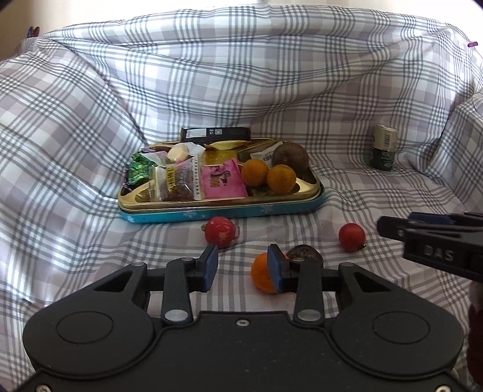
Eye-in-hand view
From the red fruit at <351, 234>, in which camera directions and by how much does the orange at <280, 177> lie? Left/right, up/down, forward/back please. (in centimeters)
left 7.9, up 6.8, forward 3.8
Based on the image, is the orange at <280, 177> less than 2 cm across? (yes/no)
No.
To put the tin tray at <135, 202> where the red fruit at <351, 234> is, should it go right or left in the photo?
right
